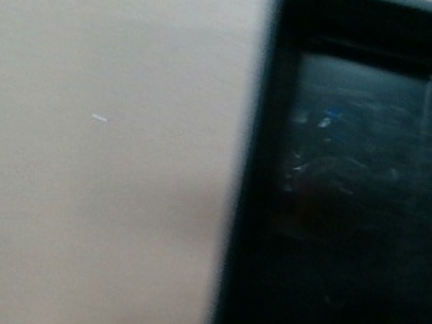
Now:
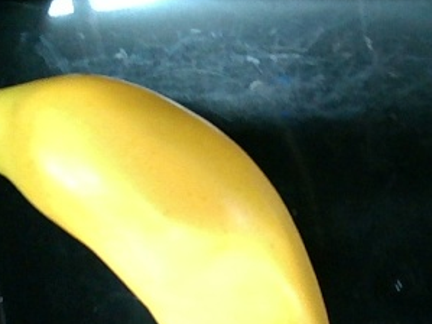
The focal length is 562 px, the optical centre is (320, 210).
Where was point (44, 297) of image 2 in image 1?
[299, 252]
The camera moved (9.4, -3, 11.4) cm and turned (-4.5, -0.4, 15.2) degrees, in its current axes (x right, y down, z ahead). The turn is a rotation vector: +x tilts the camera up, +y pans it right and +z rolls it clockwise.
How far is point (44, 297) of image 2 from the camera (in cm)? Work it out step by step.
In image 1: (299, 252)
Lens distortion: small
Without the rotation = (299, 252) rotated by (4.5, 0.4, -15.2) degrees = (309, 212)
Disparity in x = 309 - 44 = 265 px
Pixels from centre = 309 - 320 = -11 px
Depth = (focal length · move right - pixels from centre · move ahead) / disparity = (562 · 9.4 - (-11) · 11.4) / 265 = (5282.8 - (-125.4)) / 265 = 5408.2 / 265 = 20.4 cm
